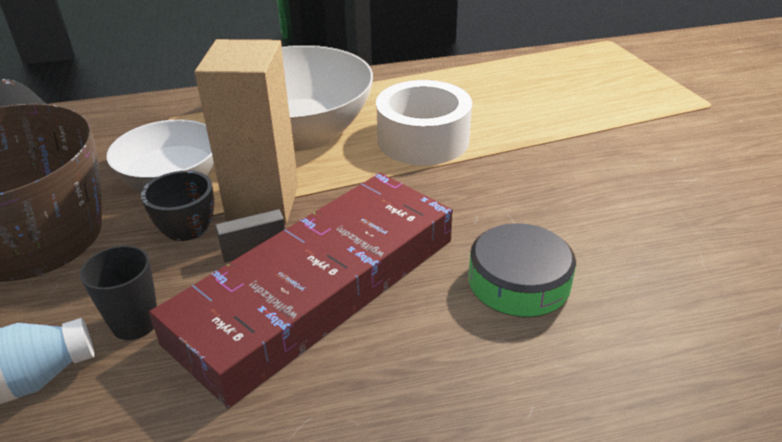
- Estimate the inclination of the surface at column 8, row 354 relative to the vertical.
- about 56°
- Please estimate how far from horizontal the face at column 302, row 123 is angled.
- about 75°
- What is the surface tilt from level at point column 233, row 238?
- about 90°
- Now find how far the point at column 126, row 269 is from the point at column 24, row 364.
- about 10 cm
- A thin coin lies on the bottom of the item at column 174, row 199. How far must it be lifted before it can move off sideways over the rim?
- about 4 cm
